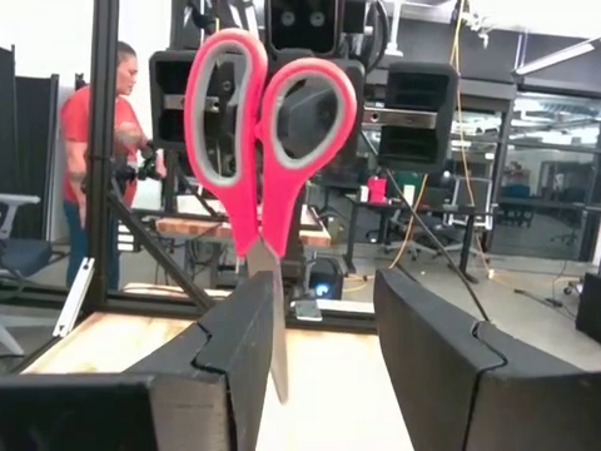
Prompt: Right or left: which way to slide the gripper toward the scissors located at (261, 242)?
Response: left

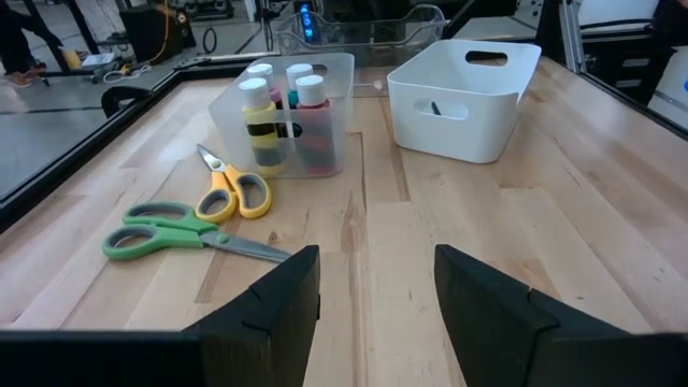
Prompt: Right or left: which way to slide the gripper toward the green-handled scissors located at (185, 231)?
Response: left

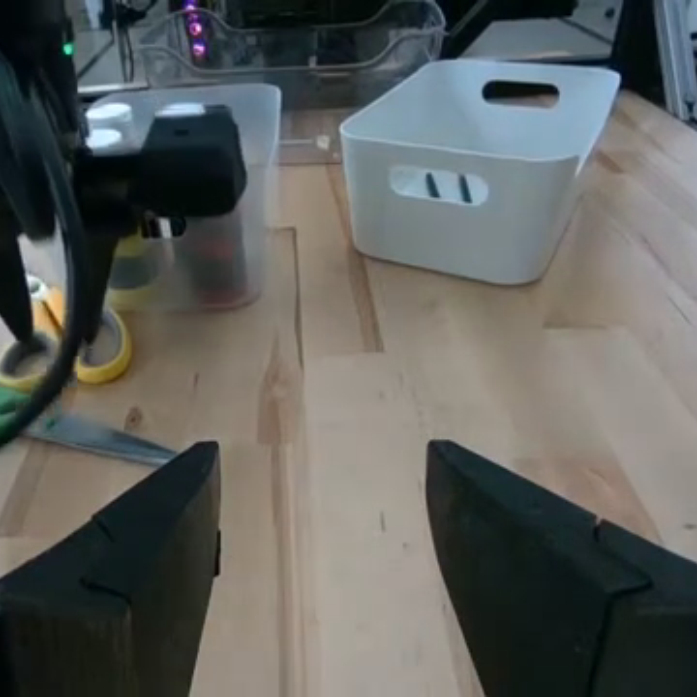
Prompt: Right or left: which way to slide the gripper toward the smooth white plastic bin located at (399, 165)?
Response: right

